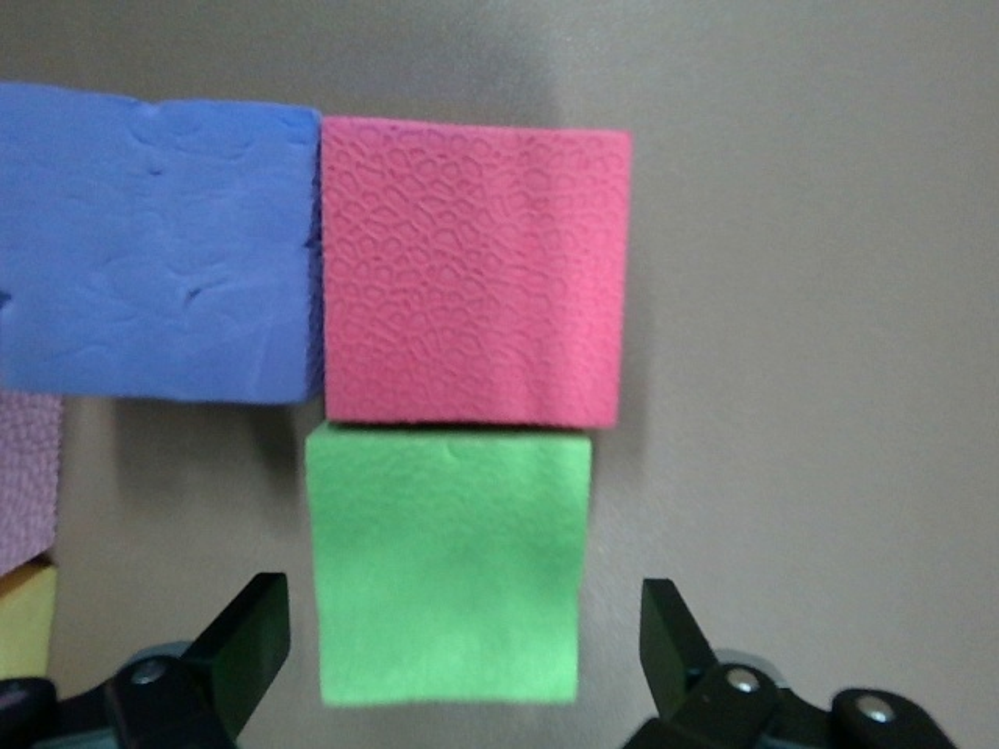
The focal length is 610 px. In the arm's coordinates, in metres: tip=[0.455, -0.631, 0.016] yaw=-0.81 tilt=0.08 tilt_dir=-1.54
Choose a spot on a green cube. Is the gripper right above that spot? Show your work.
Green cube: at (448, 567)
Where the gripper would land: (466, 609)
Error right in the picture: about -0.003 m
Error up in the picture: about 0.025 m
Picture right, in the arm's axes = (cos(yaw), sin(yaw)) = (cos(-0.81), sin(-0.81)) = (0.689, -0.724)
Picture up, in the arm's axes = (-sin(yaw), cos(yaw)) = (0.724, 0.689)
Move = error right * picture right + error up * picture up = -0.003 * (0.689, -0.724) + 0.025 * (0.724, 0.689) = (0.016, 0.019) m
New position = tip + move = (0.455, -0.631) + (0.016, 0.019) = (0.471, -0.612) m
Distance to move = sqrt(0.016^2 + 0.019^2) = 0.025 m
Lined up (within 0.02 m)? 0.025 >= 0.02, so no
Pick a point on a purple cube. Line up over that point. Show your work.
Purple cube: at (25, 475)
Where the gripper would land: (466, 609)
Error right in the picture: about -0.118 m
Error up in the picture: about 0.038 m
Picture right, in the arm's axes = (cos(yaw), sin(yaw)) = (cos(-0.81), sin(-0.81)) = (0.689, -0.724)
Picture up, in the arm's axes = (-sin(yaw), cos(yaw)) = (0.724, 0.689)
Move = error right * picture right + error up * picture up = -0.118 * (0.689, -0.724) + 0.038 * (0.724, 0.689) = (-0.054, 0.112) m
New position = tip + move = (0.455, -0.631) + (-0.054, 0.112) = (0.401, -0.519) m
Distance to move = sqrt((-0.054)^2 + 0.112^2) = 0.124 m
Lined up already (within 0.02 m)? 0.124 >= 0.02, so no
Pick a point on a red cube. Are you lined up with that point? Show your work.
Red cube: at (476, 280)
Where the gripper would land: (466, 609)
Error right in the picture: about 0.006 m
Error up in the picture: about 0.087 m
Picture right, in the arm's axes = (cos(yaw), sin(yaw)) = (cos(-0.81), sin(-0.81)) = (0.689, -0.724)
Picture up, in the arm's axes = (-sin(yaw), cos(yaw)) = (0.724, 0.689)
Move = error right * picture right + error up * picture up = 0.006 * (0.689, -0.724) + 0.087 * (0.724, 0.689) = (0.067, 0.056) m
New position = tip + move = (0.455, -0.631) + (0.067, 0.056) = (0.522, -0.575) m
Distance to move = sqrt(0.067^2 + 0.056^2) = 0.087 m
Lined up (within 0.02 m)? 0.087 >= 0.02, so no
